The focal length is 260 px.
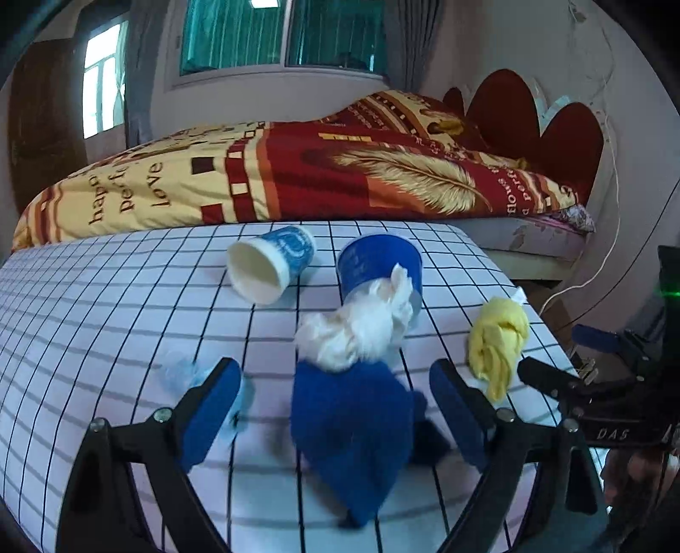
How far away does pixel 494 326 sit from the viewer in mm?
189

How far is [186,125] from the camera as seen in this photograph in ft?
4.46

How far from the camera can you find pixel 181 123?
1345 mm

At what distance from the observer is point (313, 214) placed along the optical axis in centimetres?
42.5

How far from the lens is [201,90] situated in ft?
4.08

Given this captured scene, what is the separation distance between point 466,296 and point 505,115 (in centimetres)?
128.5

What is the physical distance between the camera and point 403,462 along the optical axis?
112 mm

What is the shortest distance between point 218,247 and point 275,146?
0.28m

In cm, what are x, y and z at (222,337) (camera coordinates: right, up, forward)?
(-10.1, -4.3, 22.2)

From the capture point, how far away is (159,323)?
0.23 metres

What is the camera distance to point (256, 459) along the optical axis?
0.14 meters

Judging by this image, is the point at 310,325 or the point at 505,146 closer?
the point at 310,325

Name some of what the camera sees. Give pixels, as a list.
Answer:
- scalloped red headboard (572,147)

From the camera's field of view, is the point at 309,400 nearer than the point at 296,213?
Yes

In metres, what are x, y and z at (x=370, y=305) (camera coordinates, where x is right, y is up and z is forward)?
(0.023, -0.009, 0.154)

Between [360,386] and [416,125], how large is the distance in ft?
4.28

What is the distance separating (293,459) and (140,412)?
5.08 inches

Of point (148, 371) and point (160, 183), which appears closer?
point (148, 371)
